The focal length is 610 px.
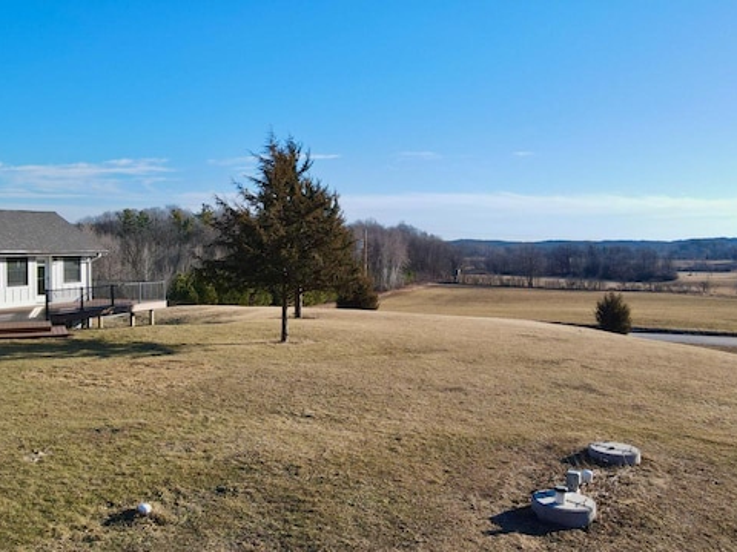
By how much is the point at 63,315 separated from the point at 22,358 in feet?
18.8

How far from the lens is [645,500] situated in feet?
25.0

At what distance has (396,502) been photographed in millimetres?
7170

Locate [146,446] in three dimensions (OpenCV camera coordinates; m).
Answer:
(-3.17, 2.44, 8.57)

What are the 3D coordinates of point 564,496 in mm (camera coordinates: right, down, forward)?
(2236, 2526, 7123)

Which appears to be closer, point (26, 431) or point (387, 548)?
point (387, 548)

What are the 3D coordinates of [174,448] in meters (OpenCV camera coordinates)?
(-2.78, 2.47, 8.59)

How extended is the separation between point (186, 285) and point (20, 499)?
31700mm

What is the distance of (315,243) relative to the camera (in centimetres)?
1850

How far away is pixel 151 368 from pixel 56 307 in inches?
386

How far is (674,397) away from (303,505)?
35.5 ft

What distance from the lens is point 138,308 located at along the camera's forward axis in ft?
72.0

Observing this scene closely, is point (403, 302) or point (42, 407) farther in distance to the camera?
point (403, 302)

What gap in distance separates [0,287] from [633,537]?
2518cm

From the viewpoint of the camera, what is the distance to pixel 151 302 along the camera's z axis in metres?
22.7

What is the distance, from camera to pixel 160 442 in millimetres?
8809

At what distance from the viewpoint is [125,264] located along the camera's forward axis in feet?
187

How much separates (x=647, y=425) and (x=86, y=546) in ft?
32.3

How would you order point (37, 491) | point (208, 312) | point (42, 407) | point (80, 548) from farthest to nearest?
point (208, 312) > point (42, 407) > point (37, 491) > point (80, 548)

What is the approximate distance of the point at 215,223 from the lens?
60.7 feet

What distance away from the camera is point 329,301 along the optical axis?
159ft

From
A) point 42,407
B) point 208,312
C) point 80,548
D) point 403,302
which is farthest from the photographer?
point 403,302
